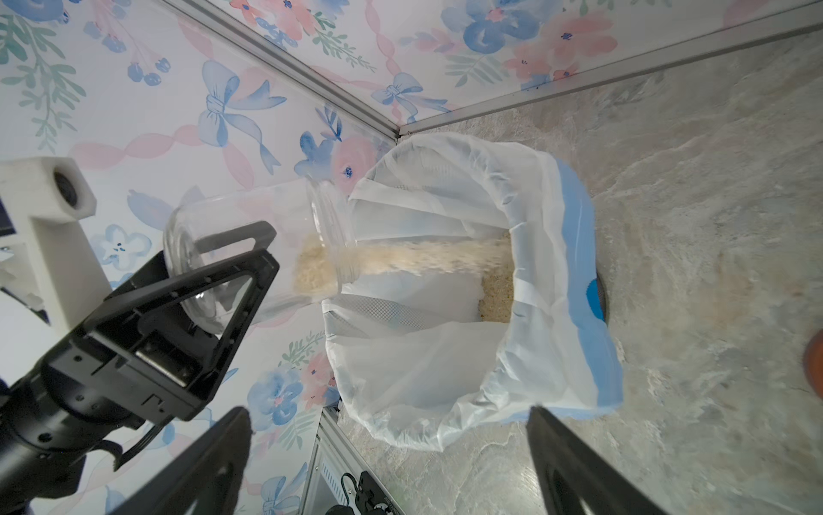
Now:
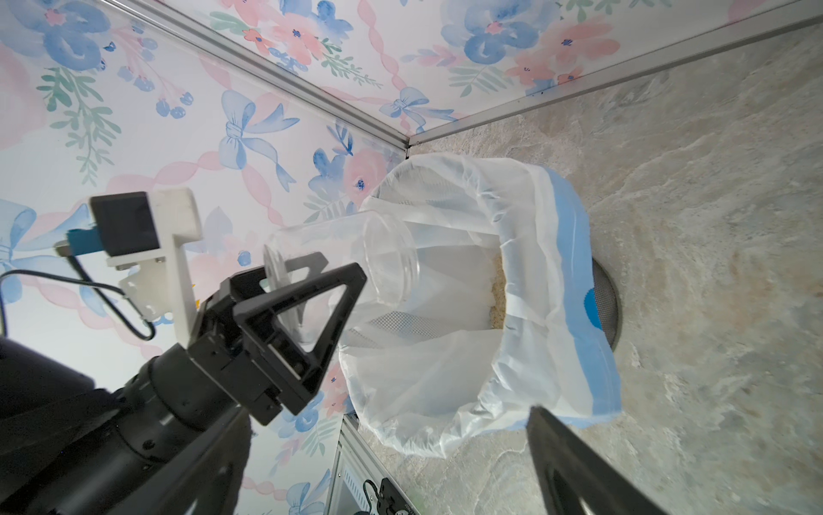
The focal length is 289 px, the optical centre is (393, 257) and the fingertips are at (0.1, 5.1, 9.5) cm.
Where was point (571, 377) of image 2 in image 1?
[576, 368]
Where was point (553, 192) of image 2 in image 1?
[560, 179]
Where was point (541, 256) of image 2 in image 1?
[548, 243]
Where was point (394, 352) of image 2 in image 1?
[384, 342]
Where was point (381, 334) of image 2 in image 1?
[369, 323]
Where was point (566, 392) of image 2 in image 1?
[572, 383]
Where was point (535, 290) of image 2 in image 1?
[544, 277]
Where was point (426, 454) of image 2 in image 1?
[420, 447]
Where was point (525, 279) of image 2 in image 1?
[535, 265]
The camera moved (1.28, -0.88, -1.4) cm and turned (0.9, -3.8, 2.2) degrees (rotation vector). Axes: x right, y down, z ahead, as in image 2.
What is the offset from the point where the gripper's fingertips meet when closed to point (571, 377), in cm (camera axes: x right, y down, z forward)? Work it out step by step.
Match in image 1: (576, 368)
Lens distortion: small
Without the rotation = (576, 368) rotated by (-0.9, 3.8, -2.2) degrees = (610, 371)
Disparity in x = 610 - 571 = 39 px
Pixels from centre = 610 - 393 = 217 px
Depth = (focal length * move right - pixels from centre * move ahead) / disparity = (289 * 1.28 - 217 * (-1.4)) / 39 = (369.92 - (-303.8)) / 39 = 673.72 / 39 = 17.3 cm
Right of the camera ~ 10.7 cm
Down from the camera ~ 6.7 cm
Offset = (right, down, depth) - fingertips = (10.7, 6.7, 17.3) - (0.1, 5.1, 9.5) = (10.6, 1.6, 7.8) cm
Between the fingers? no
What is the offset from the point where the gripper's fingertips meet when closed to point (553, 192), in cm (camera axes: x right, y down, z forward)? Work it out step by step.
Match in image 1: (560, 179)
Lens distortion: small
Without the rotation = (560, 179) rotated by (-0.9, 3.8, -2.2) degrees = (583, 174)
Disparity in x = 583 - 553 = 30 px
Pixels from centre = 583 - 393 = 190 px
Depth = (focal length * move right - pixels from centre * move ahead) / disparity = (289 * 1.28 - 190 * (-1.4)) / 30 = (369.92 - (-266)) / 30 = 635.92 / 30 = 21.2 cm
Right of the camera ~ 11.8 cm
Down from the camera ~ -4.5 cm
Offset = (right, down, depth) - fingertips = (11.8, -4.5, 21.2) - (0.1, 5.1, 9.5) = (11.7, -9.6, 11.7) cm
Between the fingers? no
